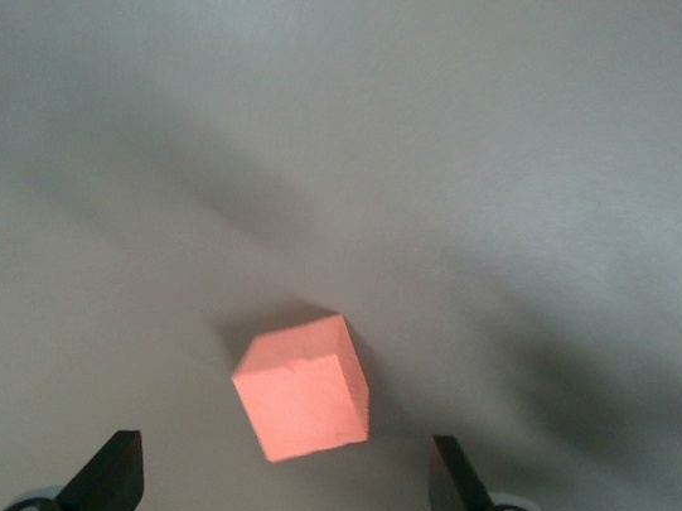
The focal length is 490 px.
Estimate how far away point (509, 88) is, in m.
0.27
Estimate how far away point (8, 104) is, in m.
0.30
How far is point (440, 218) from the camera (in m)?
0.30
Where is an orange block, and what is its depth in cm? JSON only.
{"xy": [298, 379], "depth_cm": 26.5}
